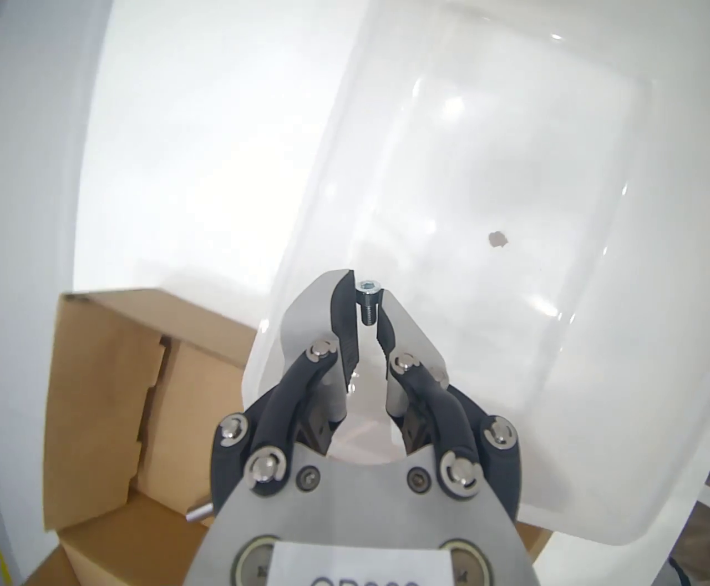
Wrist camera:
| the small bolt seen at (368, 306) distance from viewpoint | 0.128 m |
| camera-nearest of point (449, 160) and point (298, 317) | point (298, 317) |
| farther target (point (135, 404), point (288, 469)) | point (135, 404) |
